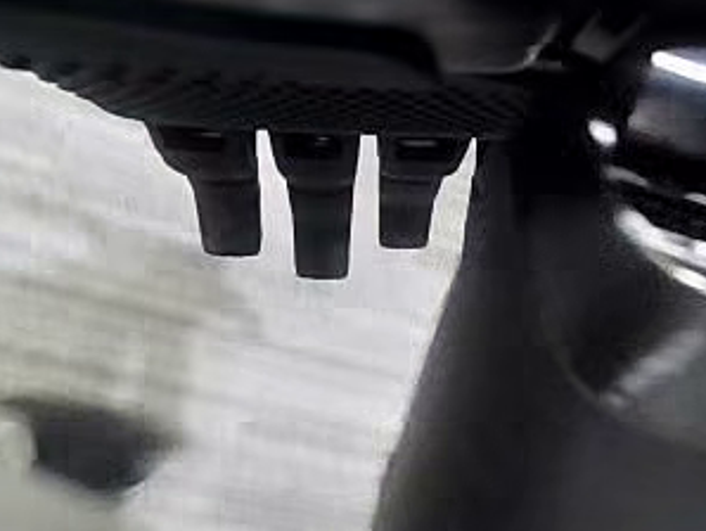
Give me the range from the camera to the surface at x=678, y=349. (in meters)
Around 0.067 m.

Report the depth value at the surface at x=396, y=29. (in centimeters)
Around 6.2 cm.

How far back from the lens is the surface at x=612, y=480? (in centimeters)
Around 7.4 cm.

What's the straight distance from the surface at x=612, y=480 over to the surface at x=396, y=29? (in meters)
Around 0.050 m.

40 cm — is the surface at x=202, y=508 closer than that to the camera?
No.

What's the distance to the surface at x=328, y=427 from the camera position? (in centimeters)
Around 63.2 cm.

